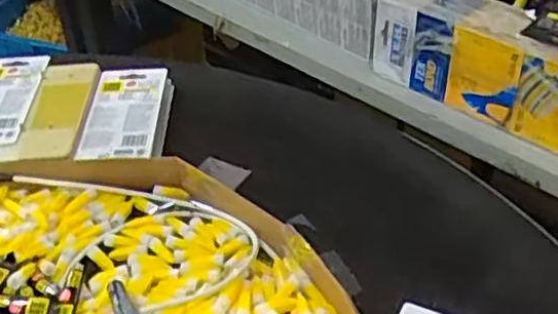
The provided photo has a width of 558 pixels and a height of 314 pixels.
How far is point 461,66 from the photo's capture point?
72.0 cm

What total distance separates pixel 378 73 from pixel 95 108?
30.9cm

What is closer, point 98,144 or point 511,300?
point 511,300

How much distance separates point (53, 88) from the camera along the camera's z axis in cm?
73.4

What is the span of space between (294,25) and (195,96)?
196 millimetres

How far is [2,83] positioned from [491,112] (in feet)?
1.632

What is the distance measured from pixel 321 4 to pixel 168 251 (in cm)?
39.0

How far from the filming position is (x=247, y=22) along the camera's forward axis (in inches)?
38.83

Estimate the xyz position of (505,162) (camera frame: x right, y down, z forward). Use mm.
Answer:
(218, 5, 693)

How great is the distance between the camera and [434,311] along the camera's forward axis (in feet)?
1.651

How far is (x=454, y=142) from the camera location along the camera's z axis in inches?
28.93

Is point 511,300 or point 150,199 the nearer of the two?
point 511,300

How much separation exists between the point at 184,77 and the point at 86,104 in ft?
0.401

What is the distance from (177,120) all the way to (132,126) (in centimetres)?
5.9

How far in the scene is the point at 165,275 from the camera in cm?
56.3

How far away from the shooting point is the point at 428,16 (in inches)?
28.75

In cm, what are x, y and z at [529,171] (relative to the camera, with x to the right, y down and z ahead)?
(23.6, 1.4, 67.7)

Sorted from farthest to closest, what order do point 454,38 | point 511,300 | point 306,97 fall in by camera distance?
point 306,97
point 454,38
point 511,300

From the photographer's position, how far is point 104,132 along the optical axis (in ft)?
2.255

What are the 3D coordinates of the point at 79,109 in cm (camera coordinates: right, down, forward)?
(-19.4, -4.6, 70.0)

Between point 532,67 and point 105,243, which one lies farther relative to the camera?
point 532,67

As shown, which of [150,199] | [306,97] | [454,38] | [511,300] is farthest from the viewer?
[306,97]

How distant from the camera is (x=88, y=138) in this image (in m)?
0.685
